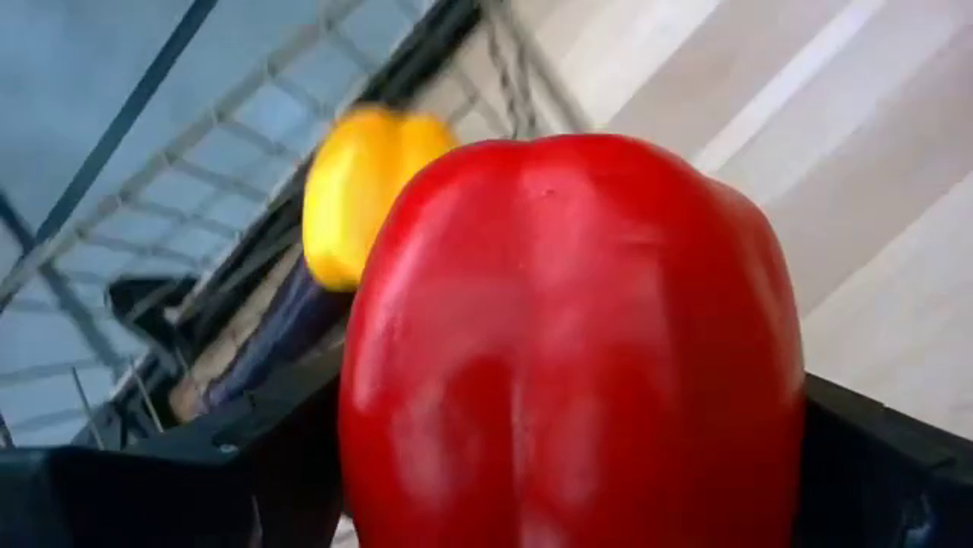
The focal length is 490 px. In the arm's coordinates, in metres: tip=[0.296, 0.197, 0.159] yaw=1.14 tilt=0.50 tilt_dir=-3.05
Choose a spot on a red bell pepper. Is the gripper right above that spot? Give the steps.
Red bell pepper: at (570, 335)
Where the gripper would land: (536, 365)
Gap right in the picture ≈ 0.013 m
Gap up in the picture ≈ 0.008 m
Picture right, in the arm's axes = (cos(yaw), sin(yaw)) = (cos(1.14), sin(1.14)) = (0.418, 0.909)
Picture up, in the arm's axes = (-sin(yaw), cos(yaw)) = (-0.909, 0.418)
Move = gap right × picture right + gap up × picture up = 0.013 × (0.418, 0.909) + 0.008 × (-0.909, 0.418) = (-0.002, 0.015) m
Target = tip + move = (0.296, 0.197) + (-0.002, 0.015) = (0.294, 0.212) m
Length of the move = √((-0.002)² + 0.015²) = 0.015 m
Lined up (within 0.02 m)? 0.015 < 0.02, so yes
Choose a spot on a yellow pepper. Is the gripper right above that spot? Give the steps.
Yellow pepper: at (358, 192)
Where the gripper would land: (536, 365)
Gap right in the picture ≈ -0.083 m
Gap up in the picture ≈ 0.060 m
Picture right, in the arm's axes = (cos(yaw), sin(yaw)) = (cos(1.14), sin(1.14)) = (0.418, 0.909)
Picture up, in the arm's axes = (-sin(yaw), cos(yaw)) = (-0.909, 0.418)
Move = gap right × picture right + gap up × picture up = -0.083 × (0.418, 0.909) + 0.060 × (-0.909, 0.418) = (-0.089, -0.050) m
Target = tip + move = (0.296, 0.197) + (-0.089, -0.050) = (0.207, 0.147) m
Length of the move = √((-0.089)² + (-0.050)²) = 0.102 m
Lined up (within 0.02 m)? 0.102 ≥ 0.02, so no
